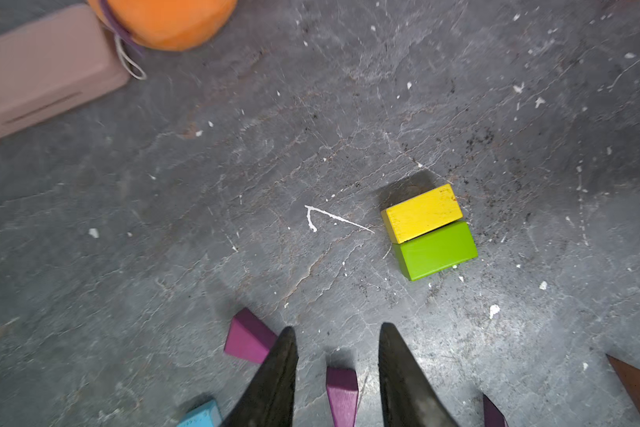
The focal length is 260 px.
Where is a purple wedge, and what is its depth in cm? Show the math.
Position in the image: (341, 397)
Edge pixels: (329, 402), (357, 402)
Size in the image = 357 - 329 = 28 px
Physical size ≈ 2.2 cm
Distance from the camera = focal length · physical size / size in the image = 260 · 2.2 / 28 = 20.4 cm
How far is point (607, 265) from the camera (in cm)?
24.2
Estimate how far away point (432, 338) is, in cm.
23.3
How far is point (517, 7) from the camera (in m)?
0.28
